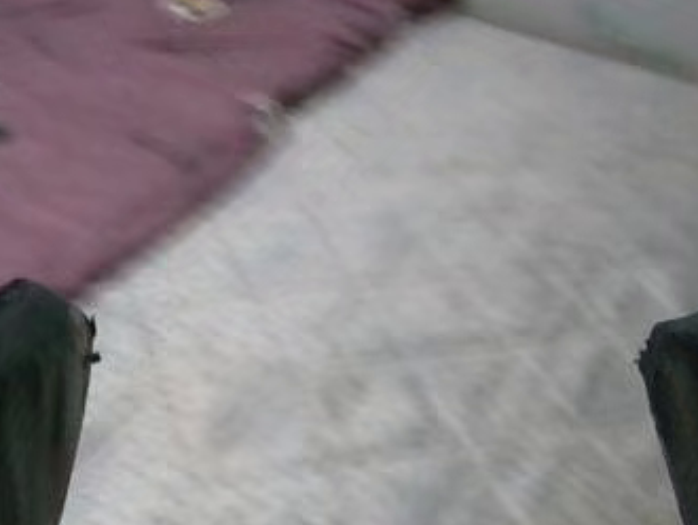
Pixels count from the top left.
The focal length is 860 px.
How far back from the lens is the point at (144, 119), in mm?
880mm
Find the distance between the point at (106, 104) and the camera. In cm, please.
90cm
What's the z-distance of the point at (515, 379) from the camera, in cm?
67cm
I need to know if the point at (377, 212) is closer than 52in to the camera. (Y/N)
Y
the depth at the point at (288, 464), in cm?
56cm
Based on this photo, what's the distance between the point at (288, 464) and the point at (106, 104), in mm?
496mm
